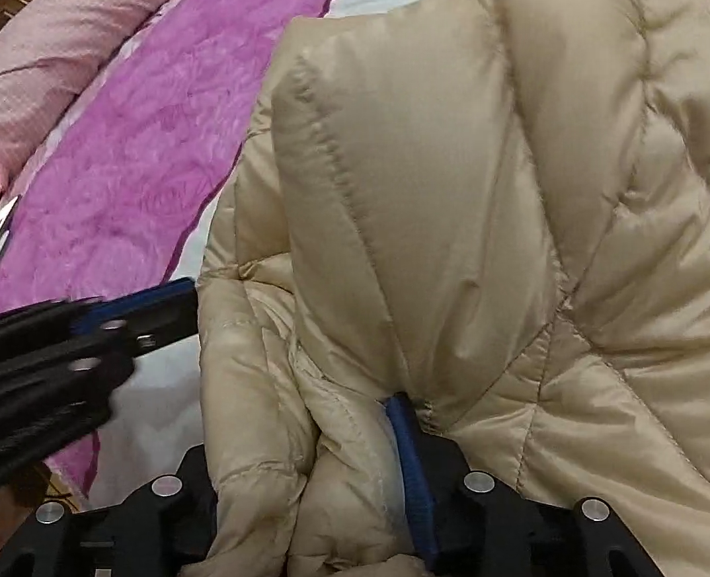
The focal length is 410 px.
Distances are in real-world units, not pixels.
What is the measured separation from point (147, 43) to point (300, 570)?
758 millimetres

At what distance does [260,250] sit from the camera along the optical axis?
5.48 inches

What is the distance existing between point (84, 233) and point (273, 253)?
1.007 ft

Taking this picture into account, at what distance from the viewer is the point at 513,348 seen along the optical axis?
0.097 m

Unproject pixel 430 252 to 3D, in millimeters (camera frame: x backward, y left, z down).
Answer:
(-97, -18, -9)

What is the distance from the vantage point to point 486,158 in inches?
3.52

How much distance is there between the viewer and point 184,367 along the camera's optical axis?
0.730ft

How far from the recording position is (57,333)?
14.0cm

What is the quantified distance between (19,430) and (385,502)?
94 millimetres

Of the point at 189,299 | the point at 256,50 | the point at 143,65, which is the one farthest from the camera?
the point at 143,65

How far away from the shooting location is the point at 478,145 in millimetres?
89

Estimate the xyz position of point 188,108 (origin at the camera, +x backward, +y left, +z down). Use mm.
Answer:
(-368, 170, -193)

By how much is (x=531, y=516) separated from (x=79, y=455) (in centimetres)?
28.8

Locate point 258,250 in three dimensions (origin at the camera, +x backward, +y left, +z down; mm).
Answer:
(-139, 34, -14)

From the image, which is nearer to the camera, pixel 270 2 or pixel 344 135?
pixel 344 135

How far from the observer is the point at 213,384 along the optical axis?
0.100 metres

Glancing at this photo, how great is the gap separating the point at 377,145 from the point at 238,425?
75 millimetres

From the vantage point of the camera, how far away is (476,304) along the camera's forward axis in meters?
0.098

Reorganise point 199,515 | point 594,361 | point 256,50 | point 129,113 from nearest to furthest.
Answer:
point 199,515 < point 594,361 < point 256,50 < point 129,113

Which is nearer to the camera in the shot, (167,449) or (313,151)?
(313,151)

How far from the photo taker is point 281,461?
0.284 feet
